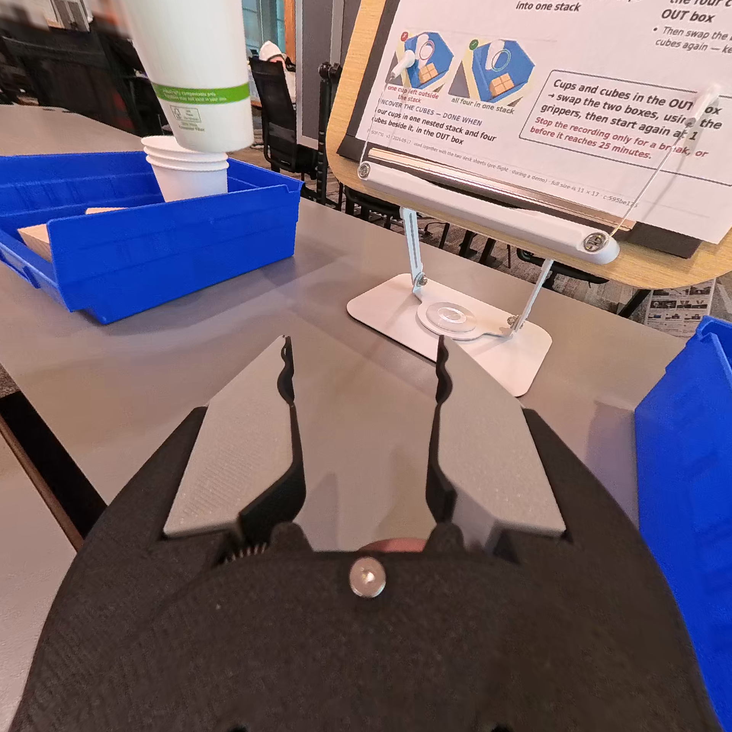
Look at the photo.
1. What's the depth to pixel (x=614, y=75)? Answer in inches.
7.6 in
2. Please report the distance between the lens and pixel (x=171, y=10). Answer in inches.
7.2 in
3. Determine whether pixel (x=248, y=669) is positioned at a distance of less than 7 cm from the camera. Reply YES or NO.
YES
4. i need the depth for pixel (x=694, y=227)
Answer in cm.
18.2 cm
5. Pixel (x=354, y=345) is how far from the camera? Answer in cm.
32.9 cm
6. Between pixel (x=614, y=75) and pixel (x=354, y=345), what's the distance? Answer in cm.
26.9 cm
